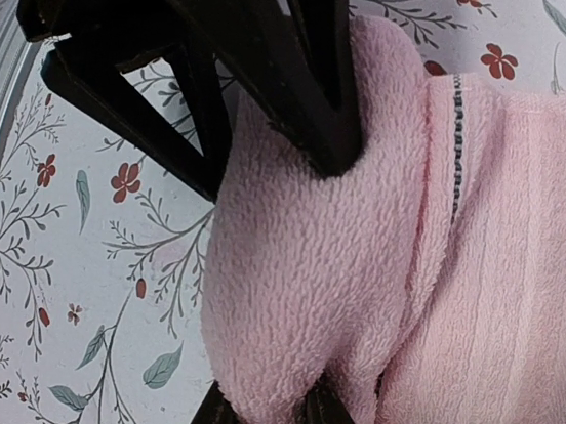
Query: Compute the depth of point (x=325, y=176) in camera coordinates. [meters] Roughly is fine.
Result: 0.09 m
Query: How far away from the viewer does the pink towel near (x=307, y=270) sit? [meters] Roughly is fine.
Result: 0.08 m
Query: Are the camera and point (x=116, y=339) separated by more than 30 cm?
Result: no
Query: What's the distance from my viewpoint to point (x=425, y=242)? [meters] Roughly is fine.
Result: 0.09 m
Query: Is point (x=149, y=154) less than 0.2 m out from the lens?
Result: yes
